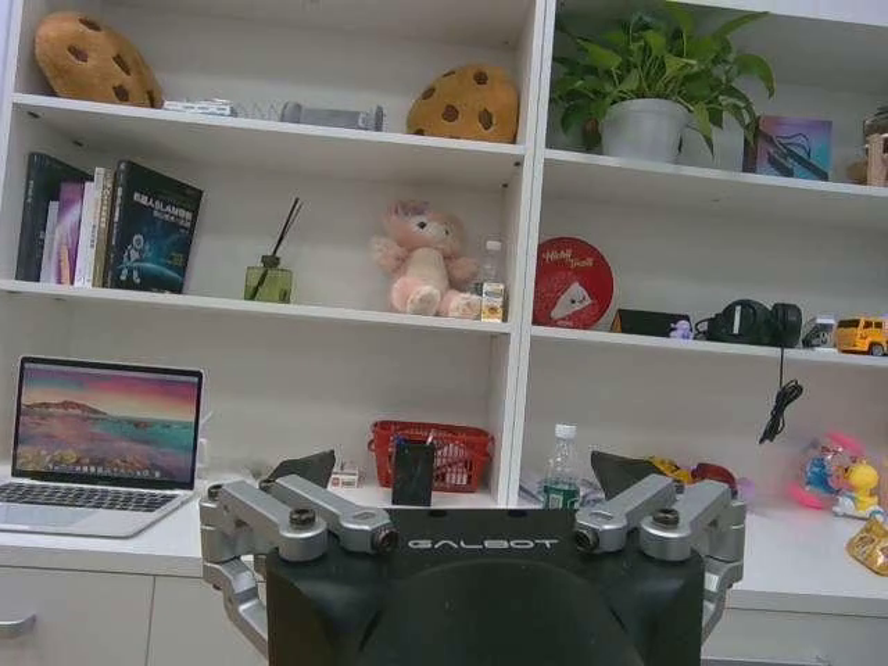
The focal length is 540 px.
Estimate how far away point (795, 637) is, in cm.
71.8
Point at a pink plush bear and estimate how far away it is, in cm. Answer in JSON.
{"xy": [421, 249], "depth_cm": 111.9}
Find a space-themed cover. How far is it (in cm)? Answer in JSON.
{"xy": [156, 207], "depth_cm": 109.1}
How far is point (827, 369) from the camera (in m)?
1.263
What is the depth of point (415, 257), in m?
1.108
